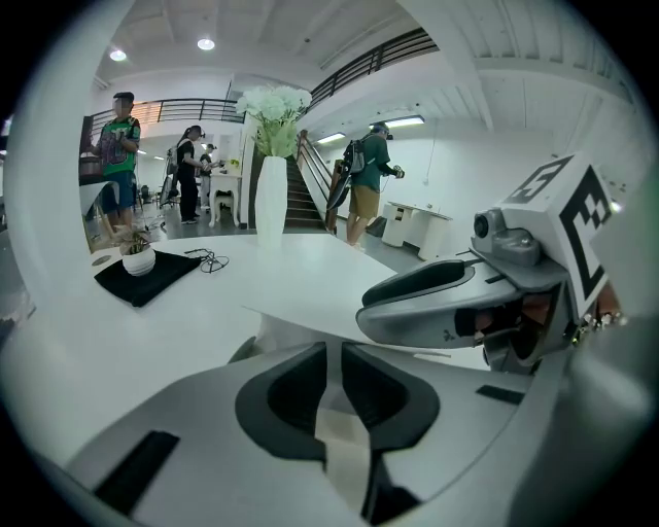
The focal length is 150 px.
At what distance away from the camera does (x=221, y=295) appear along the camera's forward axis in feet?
0.630

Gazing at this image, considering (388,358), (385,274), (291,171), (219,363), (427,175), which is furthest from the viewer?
(291,171)

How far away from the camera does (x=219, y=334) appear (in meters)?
0.139

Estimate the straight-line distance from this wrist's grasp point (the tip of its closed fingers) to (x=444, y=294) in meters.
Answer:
0.076

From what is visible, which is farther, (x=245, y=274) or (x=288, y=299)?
(x=245, y=274)

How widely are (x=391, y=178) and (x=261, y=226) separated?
334.0 cm

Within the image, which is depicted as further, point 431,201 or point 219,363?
point 431,201

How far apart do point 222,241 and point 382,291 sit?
41.1 cm

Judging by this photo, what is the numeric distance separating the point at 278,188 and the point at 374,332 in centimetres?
34.0

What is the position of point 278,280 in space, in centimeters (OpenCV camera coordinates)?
(-9.1, 2.5, 25.6)

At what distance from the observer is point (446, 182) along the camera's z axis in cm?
203.8

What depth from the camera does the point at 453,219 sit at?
2.065 m

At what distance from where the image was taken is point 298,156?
3.704m

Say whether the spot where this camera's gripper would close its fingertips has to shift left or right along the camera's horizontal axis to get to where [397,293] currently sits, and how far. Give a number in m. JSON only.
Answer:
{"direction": "right", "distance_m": 0.054}

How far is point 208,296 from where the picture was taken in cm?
18.3

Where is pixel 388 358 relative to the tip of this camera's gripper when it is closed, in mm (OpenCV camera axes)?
(25, 0, -31)

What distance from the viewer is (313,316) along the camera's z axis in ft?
0.646

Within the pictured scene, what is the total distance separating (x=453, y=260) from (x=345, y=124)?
4.487 m

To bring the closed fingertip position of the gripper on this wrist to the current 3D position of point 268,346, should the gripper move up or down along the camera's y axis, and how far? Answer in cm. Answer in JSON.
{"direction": "down", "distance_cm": 2.9}

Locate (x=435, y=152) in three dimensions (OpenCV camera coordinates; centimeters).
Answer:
(180.1, -198.3, 205.9)

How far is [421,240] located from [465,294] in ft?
9.491

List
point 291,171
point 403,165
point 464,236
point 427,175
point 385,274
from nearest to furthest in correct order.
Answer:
point 385,274, point 464,236, point 427,175, point 403,165, point 291,171

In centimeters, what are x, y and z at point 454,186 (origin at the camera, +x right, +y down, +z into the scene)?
(196.5, -127.3, 194.6)

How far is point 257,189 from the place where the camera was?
12.08 inches

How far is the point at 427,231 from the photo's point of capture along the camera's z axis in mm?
2183

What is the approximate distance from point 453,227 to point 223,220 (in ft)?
12.602

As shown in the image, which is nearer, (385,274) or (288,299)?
(288,299)
